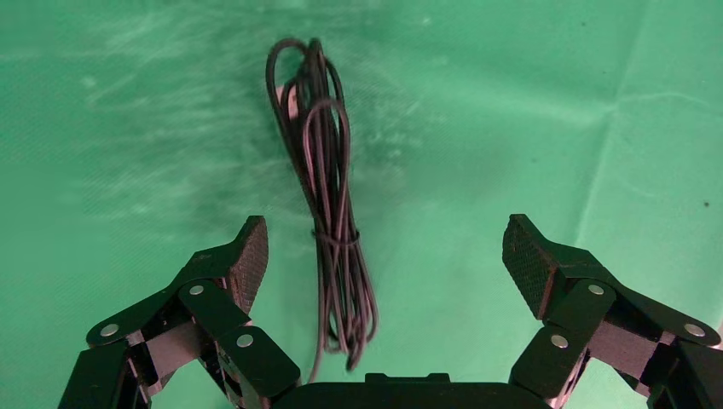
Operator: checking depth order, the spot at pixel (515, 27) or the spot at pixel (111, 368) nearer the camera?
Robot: the spot at pixel (111, 368)
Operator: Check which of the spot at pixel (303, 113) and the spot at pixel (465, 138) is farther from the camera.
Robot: the spot at pixel (465, 138)
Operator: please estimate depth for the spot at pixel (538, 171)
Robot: 19.2 centimetres
